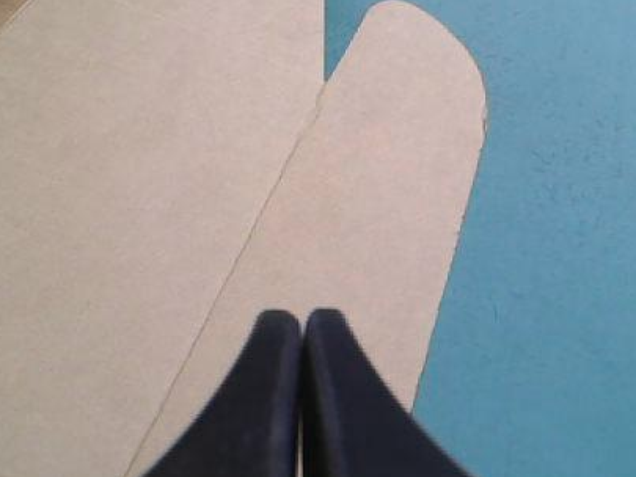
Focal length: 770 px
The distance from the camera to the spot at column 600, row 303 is 395 millimeters.
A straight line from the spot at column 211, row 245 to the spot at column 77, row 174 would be 79 millimeters long.
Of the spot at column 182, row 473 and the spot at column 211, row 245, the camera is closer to the spot at column 182, row 473.
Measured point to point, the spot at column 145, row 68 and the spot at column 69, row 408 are 212 millimeters apart.
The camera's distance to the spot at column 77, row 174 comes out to 386 millimeters.
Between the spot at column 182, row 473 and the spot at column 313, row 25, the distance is 446 millimeters.
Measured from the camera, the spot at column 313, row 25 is 493 millimeters away.
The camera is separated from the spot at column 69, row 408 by 313 millimeters.
